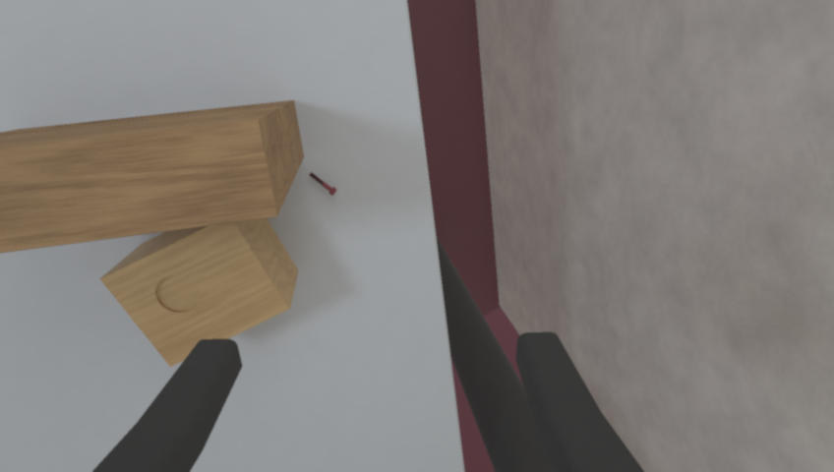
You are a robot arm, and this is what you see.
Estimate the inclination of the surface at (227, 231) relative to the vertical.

90°.

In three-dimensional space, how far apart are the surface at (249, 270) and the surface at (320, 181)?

4 inches.

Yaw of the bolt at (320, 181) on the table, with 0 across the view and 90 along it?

41°.

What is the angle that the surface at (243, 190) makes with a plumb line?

90°.

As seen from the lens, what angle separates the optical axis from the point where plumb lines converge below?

21°.

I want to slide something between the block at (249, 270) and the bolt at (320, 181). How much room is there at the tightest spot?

2 inches.

